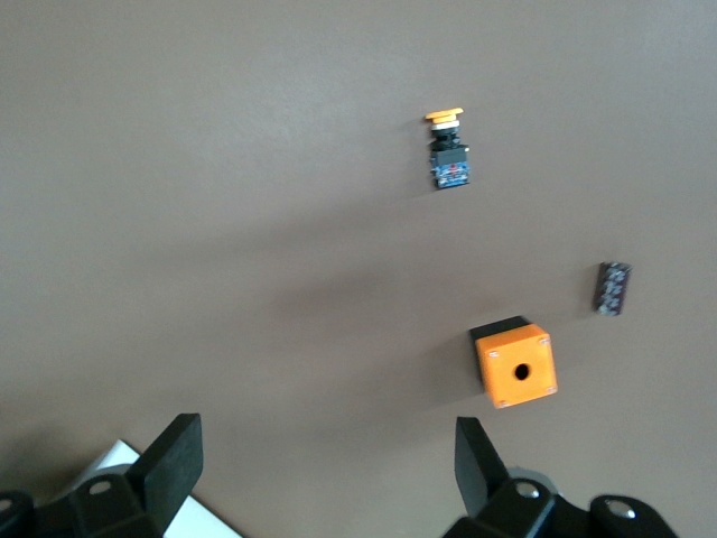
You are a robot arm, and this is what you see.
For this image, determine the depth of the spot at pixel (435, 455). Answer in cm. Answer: Roughly 58.5 cm.
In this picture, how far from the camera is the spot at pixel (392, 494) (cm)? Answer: Looks like 59.5 cm.
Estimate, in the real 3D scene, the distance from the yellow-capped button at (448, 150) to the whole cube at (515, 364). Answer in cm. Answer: It comes to 25.0 cm.
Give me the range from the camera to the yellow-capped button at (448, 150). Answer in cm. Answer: It's roughly 45.8 cm from the lens.
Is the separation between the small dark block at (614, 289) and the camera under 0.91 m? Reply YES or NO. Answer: YES
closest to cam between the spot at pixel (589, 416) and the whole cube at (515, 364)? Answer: The whole cube at (515, 364) is closer to the camera.
